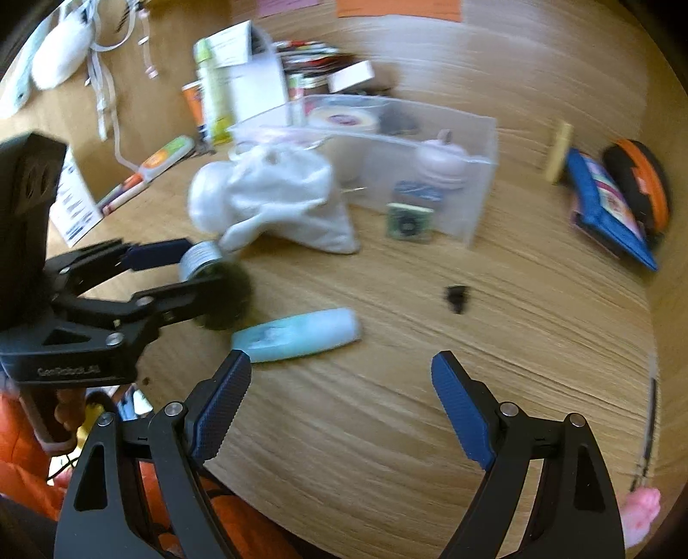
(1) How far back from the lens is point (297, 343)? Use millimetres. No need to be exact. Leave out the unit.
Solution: 139
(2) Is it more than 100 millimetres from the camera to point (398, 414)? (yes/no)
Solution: yes
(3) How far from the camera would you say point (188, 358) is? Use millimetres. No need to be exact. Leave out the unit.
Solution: 146
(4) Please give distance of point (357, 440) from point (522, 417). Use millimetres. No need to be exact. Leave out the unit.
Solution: 81
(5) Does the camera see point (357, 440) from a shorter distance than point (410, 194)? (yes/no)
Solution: yes
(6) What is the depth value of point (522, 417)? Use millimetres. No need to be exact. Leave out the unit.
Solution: 61
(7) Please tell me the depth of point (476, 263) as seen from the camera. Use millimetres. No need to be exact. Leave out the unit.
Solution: 186
